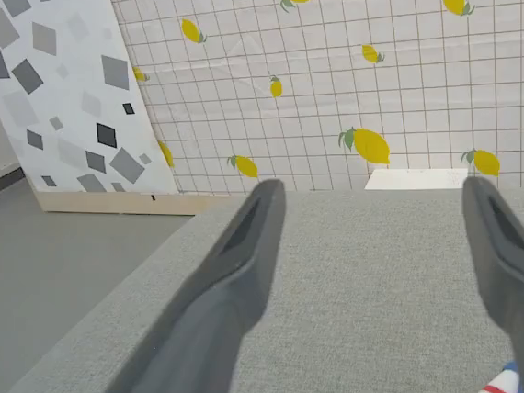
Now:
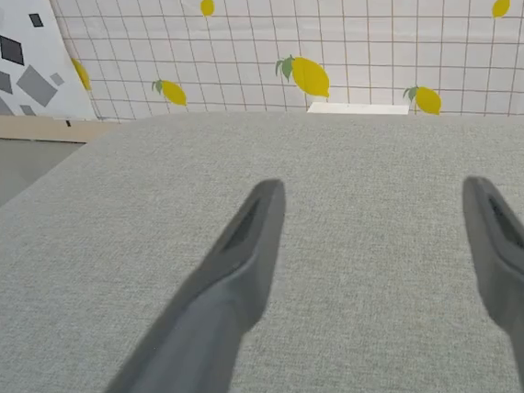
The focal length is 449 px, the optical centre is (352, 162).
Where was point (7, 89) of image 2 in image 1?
[102, 169]
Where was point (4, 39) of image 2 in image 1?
[100, 126]
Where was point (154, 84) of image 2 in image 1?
[229, 159]
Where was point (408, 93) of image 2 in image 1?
[466, 156]
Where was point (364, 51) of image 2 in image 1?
[421, 120]
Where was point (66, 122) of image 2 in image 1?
[151, 196]
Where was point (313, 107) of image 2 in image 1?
[374, 174]
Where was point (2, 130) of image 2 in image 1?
[95, 206]
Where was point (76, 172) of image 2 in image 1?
[178, 254]
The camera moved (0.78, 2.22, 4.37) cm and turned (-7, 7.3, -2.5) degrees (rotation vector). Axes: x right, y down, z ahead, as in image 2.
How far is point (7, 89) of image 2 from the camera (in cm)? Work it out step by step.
Match in image 1: (102, 169)
Lens distortion: too large to triangulate
Depth by eye ≈ 117.4 cm
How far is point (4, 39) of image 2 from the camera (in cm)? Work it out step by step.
Match in image 1: (100, 126)
Lens distortion: too large to triangulate
Depth by eye ≈ 108.0 cm
